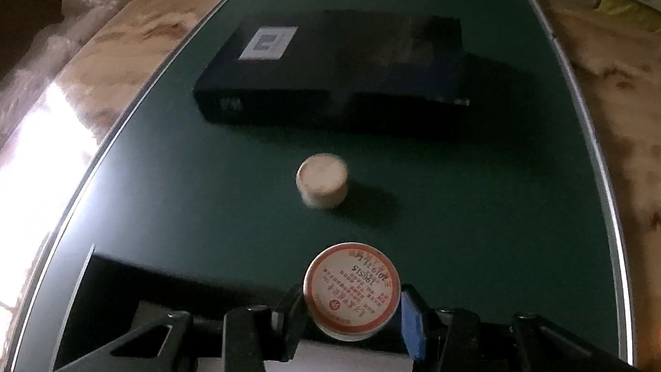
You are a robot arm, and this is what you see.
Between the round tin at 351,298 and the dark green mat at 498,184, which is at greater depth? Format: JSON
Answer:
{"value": "dark green mat"}
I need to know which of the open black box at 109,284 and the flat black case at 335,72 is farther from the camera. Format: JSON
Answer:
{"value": "flat black case"}
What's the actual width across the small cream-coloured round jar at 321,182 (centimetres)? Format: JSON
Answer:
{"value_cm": 4}
